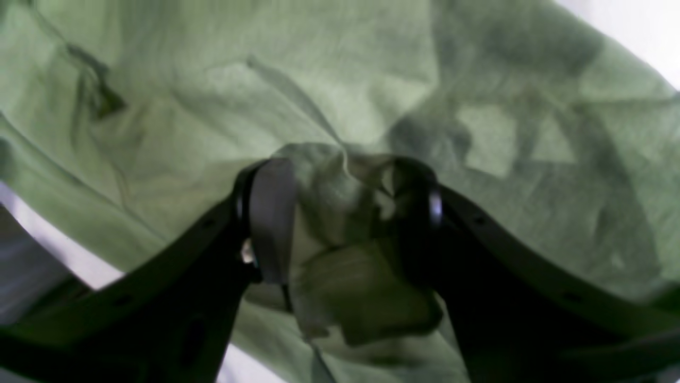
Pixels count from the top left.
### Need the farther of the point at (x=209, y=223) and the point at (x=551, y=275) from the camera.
The point at (x=209, y=223).

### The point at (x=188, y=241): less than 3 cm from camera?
No.

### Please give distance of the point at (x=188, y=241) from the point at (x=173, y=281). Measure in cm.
1.5 cm.

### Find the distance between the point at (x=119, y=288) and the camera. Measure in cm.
5.9 cm.

